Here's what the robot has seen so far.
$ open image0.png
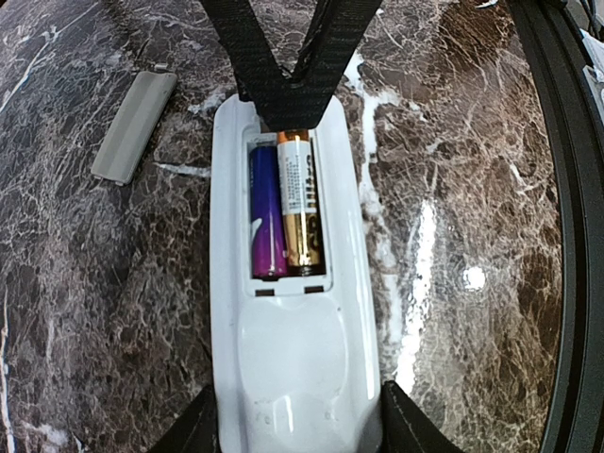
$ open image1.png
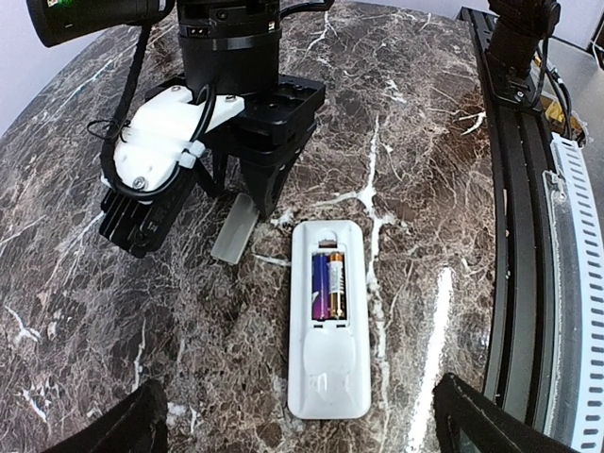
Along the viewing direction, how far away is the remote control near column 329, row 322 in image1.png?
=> It's 18.7 centimeters away.
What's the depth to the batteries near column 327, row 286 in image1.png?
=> Depth: 20.0 centimeters.
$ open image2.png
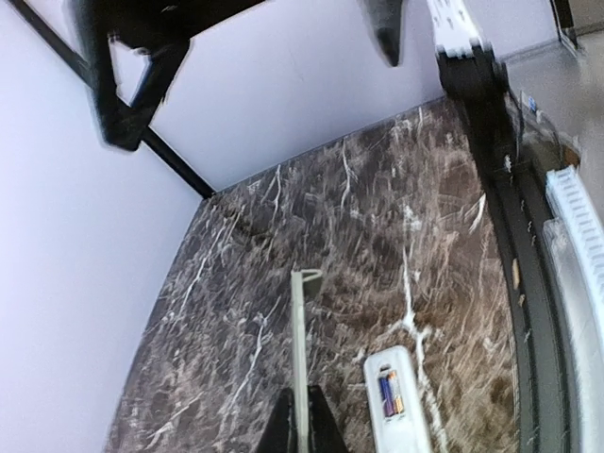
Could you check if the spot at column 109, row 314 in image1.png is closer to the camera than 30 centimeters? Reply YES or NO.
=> YES
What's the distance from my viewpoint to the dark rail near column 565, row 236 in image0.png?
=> It's roughly 11.2 centimeters from the lens.
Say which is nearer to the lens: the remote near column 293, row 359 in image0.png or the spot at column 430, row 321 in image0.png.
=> It's the remote near column 293, row 359 in image0.png.
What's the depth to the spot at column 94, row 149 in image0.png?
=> Estimated at 12.9 centimeters.
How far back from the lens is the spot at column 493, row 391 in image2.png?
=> Somewhere near 23.2 centimeters.
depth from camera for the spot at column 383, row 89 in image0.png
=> Depth: 13.7 centimeters.
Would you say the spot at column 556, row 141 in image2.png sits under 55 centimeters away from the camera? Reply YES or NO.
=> YES
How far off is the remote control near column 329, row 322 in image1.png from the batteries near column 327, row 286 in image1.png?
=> I get 2.3 centimeters.
